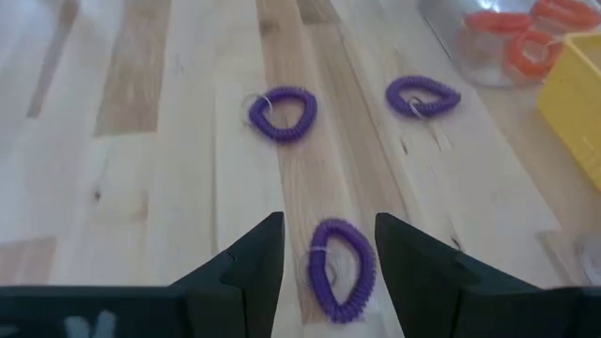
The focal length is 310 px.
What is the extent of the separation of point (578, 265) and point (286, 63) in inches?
9.74

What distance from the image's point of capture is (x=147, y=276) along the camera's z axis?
17.0cm

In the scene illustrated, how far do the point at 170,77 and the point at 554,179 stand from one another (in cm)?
30.0

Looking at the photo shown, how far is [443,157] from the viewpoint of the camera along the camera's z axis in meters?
0.22

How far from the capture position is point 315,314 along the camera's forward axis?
0.16m

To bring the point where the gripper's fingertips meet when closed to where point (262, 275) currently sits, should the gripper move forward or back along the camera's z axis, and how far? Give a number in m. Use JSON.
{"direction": "back", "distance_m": 0.039}

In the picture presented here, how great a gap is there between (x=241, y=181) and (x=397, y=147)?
0.11 metres

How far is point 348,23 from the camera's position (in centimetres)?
29.8

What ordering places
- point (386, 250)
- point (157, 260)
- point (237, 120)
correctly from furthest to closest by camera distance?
point (237, 120) > point (157, 260) > point (386, 250)

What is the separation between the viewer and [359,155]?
21.7 cm

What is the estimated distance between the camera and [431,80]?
248 mm

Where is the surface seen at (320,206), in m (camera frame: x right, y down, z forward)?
(0.012, 0.022, 0.195)

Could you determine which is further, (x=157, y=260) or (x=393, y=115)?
(x=393, y=115)

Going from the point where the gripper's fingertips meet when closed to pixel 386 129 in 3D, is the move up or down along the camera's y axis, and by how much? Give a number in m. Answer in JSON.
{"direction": "up", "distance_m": 0.050}

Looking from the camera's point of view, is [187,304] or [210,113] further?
[210,113]

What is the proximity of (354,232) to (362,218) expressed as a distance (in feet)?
0.05

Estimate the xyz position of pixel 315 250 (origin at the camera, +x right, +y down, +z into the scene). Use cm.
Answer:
(0.8, 4.5, 17.4)

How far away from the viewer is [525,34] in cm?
28.1

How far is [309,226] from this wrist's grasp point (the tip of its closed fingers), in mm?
80

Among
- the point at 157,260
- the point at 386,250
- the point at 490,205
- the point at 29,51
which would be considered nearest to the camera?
the point at 386,250

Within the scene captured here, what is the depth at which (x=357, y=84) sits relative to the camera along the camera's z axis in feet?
0.83

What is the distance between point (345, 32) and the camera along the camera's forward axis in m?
0.29

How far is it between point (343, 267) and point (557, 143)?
191 mm

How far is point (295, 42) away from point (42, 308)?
0.28 m

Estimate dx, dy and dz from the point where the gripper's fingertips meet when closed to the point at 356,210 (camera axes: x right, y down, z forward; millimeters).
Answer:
(24, 7, 85)

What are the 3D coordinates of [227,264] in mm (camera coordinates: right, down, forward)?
(-16, 21, 67)

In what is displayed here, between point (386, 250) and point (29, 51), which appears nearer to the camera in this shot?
point (386, 250)
